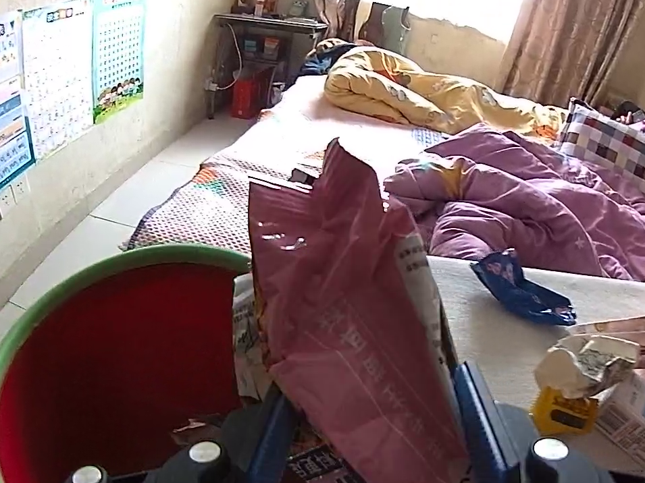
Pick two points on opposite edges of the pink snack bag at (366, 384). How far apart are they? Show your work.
Physical span ~ 4.0 cm
Edge pixels: (298, 407), (447, 358)
Apparent span = sqrt((447 - 298)**2 + (407 - 358)**2) = 157 px
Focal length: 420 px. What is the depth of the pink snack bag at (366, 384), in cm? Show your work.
Depth = focal length * physical span / apparent span = 420 * 4.0 / 157 = 10.7 cm
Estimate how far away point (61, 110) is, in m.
1.142
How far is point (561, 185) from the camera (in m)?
1.200
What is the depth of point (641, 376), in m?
0.319
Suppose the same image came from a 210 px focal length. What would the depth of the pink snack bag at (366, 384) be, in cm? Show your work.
Depth = focal length * physical span / apparent span = 210 * 4.0 / 157 = 5.4 cm
